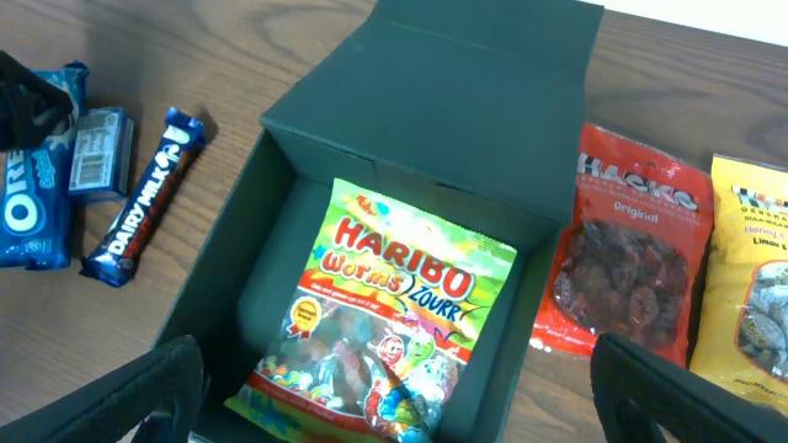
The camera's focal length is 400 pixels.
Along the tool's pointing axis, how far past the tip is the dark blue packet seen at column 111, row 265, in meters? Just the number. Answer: 0.184
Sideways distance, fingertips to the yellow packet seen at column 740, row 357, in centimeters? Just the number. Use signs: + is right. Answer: +21.7
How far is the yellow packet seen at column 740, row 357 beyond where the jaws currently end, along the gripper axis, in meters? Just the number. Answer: 0.118
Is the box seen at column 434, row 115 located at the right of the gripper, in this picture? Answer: Yes
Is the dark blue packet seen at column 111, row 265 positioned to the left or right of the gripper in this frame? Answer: left
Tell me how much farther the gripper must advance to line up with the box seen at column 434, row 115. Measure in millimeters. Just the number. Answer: 214
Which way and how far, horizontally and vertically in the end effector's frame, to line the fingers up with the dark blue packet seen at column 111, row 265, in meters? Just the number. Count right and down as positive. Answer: (-0.212, +0.084)
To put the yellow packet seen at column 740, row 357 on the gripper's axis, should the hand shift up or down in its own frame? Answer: down
